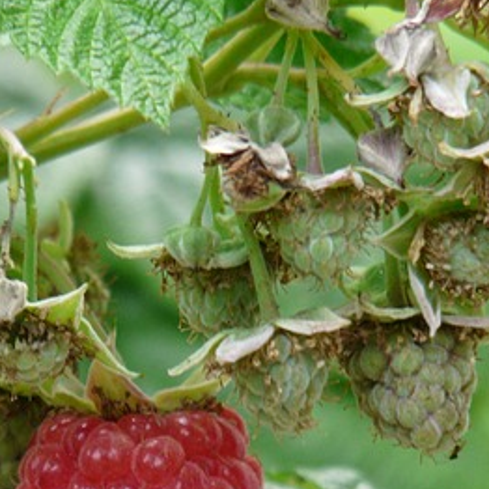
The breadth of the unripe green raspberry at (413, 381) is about 1.0 cm.
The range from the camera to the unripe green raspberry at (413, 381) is 19.4 cm.
